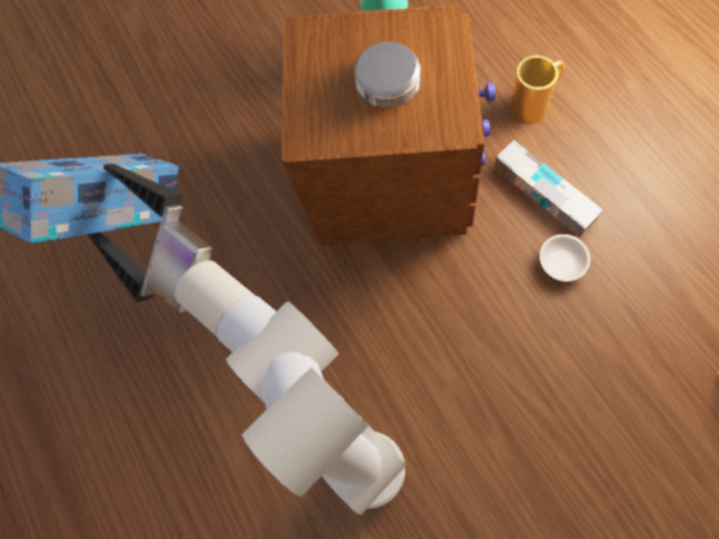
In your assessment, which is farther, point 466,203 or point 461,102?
point 466,203

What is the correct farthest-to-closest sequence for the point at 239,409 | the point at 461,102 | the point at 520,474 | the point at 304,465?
the point at 239,409 → the point at 520,474 → the point at 461,102 → the point at 304,465

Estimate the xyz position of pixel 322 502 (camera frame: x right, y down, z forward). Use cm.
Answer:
(-5.3, 34.1, 94.7)

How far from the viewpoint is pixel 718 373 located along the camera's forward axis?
3.054 feet

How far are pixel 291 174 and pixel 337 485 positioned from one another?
0.407 m

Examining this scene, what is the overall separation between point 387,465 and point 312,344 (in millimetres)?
265

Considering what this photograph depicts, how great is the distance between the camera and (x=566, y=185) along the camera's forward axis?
40.43 inches

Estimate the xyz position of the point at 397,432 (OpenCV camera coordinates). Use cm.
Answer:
(5.9, 24.6, 96.6)

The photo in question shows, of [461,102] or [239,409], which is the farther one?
[239,409]

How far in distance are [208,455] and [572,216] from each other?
68.4 centimetres

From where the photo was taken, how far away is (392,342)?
1012 millimetres

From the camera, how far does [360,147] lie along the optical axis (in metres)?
0.805

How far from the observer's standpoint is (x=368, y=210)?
37.55 inches

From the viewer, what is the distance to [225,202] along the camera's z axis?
3.705 ft

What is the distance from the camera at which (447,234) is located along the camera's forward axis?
1.055 meters

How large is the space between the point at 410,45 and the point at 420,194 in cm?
20.9

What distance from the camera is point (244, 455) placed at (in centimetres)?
98.2
